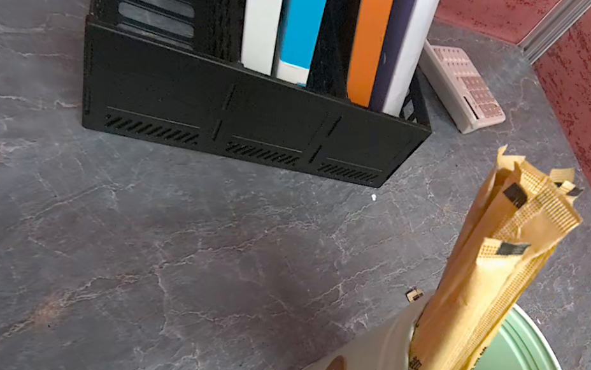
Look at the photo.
In camera coordinates, the point at (377,210) has a depth of 42 centimeters.
Of the two, the point at (182,226) and the point at (541,80), the one nearest the camera is the point at (182,226).
From the viewpoint of this photo, the point at (126,244) is 31 centimeters away.
The image puts the point at (397,9) at a depth of 29 centimeters.
The segment joining the point at (41,312) and the point at (569,9) has a length of 85 centimeters.
In this image, the depth of the point at (569,9) is roughly 72 centimeters.
The distance from the camera to the point at (41,312) is 27 centimeters.
